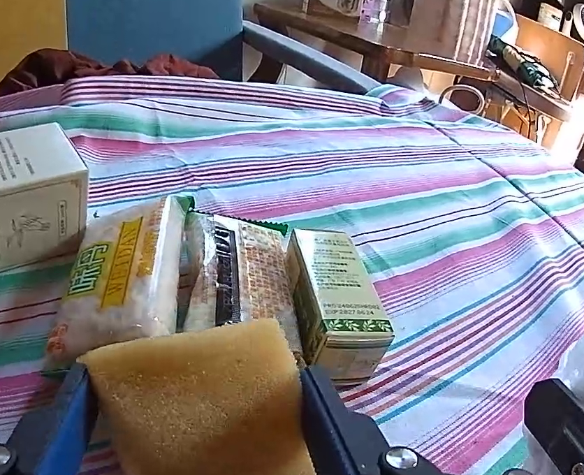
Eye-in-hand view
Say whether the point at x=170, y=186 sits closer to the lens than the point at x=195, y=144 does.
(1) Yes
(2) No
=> 1
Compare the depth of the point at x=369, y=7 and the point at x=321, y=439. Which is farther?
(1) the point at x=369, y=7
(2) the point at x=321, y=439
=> 1
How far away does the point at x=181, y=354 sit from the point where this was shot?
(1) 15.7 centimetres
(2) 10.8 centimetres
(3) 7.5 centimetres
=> 2
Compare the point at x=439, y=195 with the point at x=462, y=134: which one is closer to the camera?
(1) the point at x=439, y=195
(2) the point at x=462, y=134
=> 1
